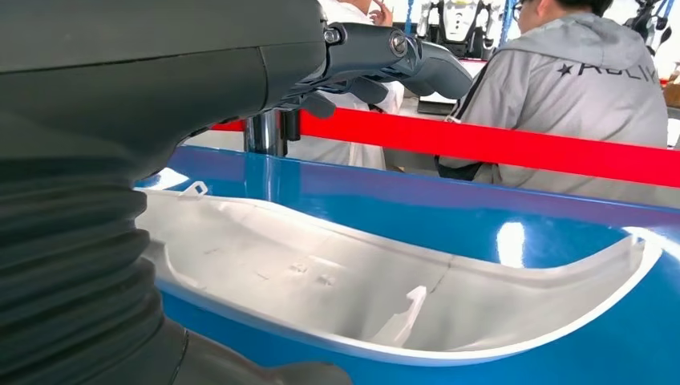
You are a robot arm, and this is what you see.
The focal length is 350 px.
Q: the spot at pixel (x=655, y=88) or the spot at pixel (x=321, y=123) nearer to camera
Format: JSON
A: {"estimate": "spot at pixel (x=321, y=123)"}
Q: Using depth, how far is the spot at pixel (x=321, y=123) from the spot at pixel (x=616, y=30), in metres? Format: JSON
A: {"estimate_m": 0.683}
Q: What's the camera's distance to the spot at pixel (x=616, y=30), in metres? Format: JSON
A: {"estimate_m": 0.716}
